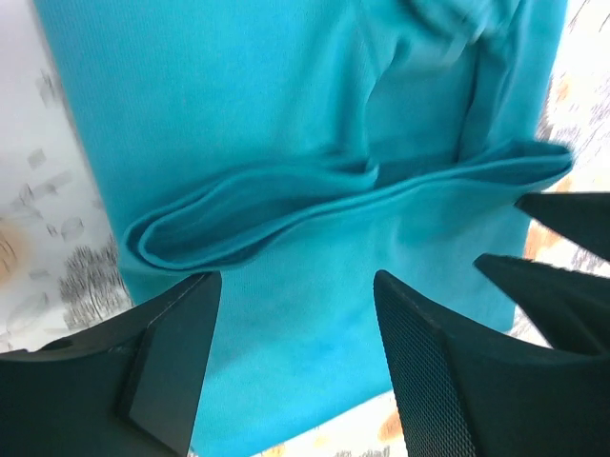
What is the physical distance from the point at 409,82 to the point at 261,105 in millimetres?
76

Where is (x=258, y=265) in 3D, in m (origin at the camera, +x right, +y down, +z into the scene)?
(-0.018, 0.015, 0.172)

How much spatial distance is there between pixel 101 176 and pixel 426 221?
156mm

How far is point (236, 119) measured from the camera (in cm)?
14.7

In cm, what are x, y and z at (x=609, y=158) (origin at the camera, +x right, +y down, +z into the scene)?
(24.7, -5.8, 29.2)

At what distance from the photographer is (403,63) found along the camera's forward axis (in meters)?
0.152

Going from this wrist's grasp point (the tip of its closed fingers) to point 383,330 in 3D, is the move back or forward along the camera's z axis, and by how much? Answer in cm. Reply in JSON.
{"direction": "back", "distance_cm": 1.9}

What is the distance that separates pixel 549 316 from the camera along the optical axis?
162 mm

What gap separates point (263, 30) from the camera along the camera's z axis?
0.451ft

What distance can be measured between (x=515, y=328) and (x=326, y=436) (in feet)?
0.644

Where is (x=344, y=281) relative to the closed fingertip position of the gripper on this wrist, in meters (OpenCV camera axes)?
(0.026, 0.008, 0.045)

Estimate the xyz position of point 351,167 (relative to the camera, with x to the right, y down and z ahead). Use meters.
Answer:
(0.024, -0.029, 0.166)

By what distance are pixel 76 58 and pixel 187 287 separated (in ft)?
0.267

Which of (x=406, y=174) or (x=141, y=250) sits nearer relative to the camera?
(x=141, y=250)

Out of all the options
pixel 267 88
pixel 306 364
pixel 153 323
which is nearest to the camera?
pixel 153 323

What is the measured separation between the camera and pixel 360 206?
168 mm

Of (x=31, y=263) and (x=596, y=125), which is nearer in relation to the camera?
(x=31, y=263)

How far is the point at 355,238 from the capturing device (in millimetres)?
186

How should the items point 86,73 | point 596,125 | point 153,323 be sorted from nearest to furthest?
point 153,323
point 86,73
point 596,125

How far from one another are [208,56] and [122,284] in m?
0.098

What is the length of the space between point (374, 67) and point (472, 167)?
0.246 ft

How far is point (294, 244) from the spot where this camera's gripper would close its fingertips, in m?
0.027

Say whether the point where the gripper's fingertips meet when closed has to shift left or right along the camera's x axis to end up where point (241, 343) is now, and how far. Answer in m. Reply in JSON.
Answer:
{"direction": "left", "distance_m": 0.026}

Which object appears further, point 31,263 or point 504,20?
point 504,20

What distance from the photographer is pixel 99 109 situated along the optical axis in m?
0.126

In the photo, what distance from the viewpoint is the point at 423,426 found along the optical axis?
0.090m

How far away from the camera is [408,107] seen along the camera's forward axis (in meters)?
0.182
